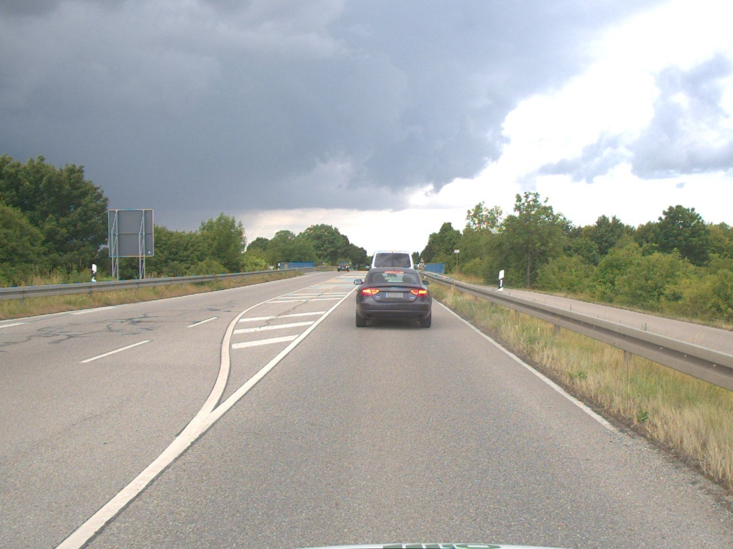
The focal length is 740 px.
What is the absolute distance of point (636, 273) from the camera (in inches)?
1121

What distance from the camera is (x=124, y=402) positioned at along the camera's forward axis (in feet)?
27.0

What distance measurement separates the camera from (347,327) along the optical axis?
1732 cm

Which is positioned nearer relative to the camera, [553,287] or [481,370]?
[481,370]

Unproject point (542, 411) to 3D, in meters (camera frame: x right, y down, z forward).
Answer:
(1.84, 1.37, 7.70)

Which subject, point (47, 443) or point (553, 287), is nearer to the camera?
point (47, 443)

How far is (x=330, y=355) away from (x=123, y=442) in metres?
6.16

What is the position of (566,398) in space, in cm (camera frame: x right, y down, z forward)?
(230, 136, 840)

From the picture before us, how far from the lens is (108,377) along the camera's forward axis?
9.81 m

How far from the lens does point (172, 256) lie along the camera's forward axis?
5769 cm

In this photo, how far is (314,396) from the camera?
28.0 ft

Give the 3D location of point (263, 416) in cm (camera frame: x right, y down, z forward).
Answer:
(-103, 135, 744)

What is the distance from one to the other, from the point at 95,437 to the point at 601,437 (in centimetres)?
445

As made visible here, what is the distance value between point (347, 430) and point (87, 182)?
4682cm

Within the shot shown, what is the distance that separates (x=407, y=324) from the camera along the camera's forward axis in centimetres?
1844

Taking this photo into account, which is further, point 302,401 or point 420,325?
point 420,325

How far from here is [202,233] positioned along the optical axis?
6171cm

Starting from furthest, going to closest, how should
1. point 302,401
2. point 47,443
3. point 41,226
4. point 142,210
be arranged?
point 41,226, point 142,210, point 302,401, point 47,443

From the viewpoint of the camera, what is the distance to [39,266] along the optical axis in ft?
131

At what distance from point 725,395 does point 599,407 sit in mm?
1244

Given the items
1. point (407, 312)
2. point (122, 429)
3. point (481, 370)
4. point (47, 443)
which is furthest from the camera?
point (407, 312)

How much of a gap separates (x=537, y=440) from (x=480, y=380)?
3257 millimetres

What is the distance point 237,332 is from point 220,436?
31.9ft
